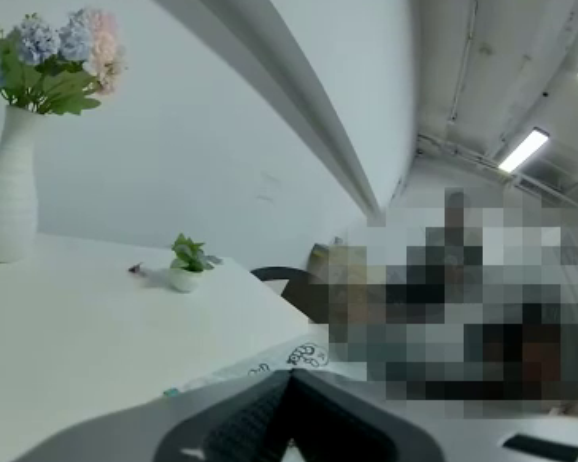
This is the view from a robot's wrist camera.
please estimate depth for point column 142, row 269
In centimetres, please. 39.0
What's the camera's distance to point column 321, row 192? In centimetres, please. 166.9
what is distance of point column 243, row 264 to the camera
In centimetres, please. 122.2
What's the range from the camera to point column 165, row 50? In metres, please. 0.511
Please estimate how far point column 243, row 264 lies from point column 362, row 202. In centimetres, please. 193.8
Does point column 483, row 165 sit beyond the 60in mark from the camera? yep
